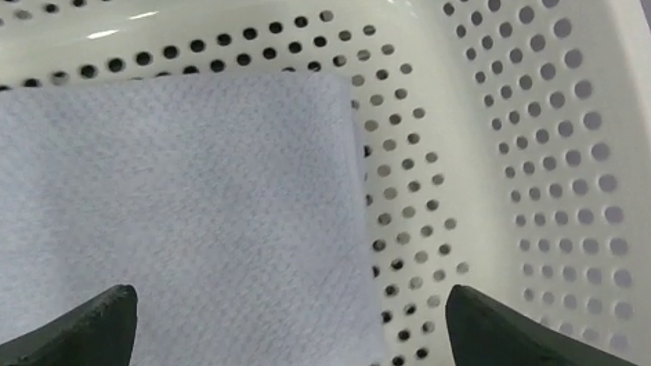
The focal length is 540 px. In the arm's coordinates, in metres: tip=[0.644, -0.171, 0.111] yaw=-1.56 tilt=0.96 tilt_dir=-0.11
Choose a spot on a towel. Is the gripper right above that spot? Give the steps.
Towel: at (206, 191)
Where the gripper would land: (261, 289)
Offset right in the image ≈ -0.023 m
Offset up in the image ≈ 0.041 m
Image right, in the arm's axes = (cos(yaw), sin(yaw)) = (cos(-1.56), sin(-1.56)) = (0.011, -1.000)
Image up, in the arm's axes = (-sin(yaw), cos(yaw)) = (1.000, 0.011)
Move = offset right * image right + offset up * image up = -0.023 * (0.011, -1.000) + 0.041 * (1.000, 0.011) = (0.041, 0.023) m
Target = tip + move = (0.644, -0.171) + (0.041, 0.023) = (0.685, -0.148) m
Length of the move = sqrt(0.041^2 + 0.023^2) = 0.047 m
Lined up (within 0.02 m)? 0.047 >= 0.02, so no
